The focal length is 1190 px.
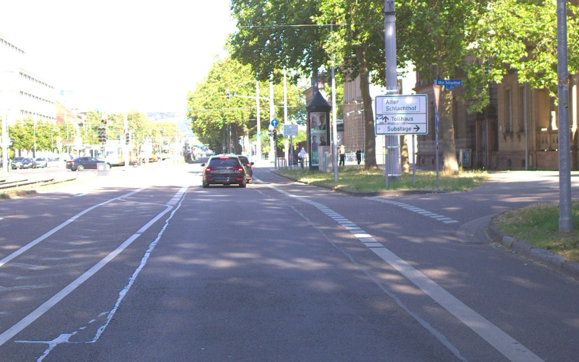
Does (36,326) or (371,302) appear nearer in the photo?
(36,326)

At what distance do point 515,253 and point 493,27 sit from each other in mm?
27346

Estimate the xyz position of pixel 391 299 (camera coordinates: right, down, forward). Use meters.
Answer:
(1.05, 1.22, 12.35)

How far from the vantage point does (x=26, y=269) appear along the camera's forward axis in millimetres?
14883

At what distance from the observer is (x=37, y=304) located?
11.7m

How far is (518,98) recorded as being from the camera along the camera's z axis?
2317 inches

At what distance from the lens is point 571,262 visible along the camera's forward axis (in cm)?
1484

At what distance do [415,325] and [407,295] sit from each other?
6.44 feet

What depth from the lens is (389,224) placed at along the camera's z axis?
2190cm

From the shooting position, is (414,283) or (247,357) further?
(414,283)

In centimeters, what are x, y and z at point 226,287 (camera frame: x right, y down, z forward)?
(-69, 116, 1311)

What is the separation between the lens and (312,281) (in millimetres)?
13761

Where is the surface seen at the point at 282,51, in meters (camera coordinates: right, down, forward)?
(-0.38, -7.09, 65.87)

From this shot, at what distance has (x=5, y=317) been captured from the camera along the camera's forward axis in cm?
1081

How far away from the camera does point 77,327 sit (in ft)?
33.7

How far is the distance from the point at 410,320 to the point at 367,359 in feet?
6.51

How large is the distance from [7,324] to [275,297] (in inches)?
121

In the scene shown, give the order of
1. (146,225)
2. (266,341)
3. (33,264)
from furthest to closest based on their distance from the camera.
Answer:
(146,225) > (33,264) > (266,341)

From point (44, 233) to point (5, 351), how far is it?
11.7 m

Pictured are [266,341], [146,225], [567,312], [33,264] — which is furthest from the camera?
[146,225]

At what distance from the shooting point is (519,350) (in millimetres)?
9530

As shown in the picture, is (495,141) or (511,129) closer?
(511,129)

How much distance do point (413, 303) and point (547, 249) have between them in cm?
462
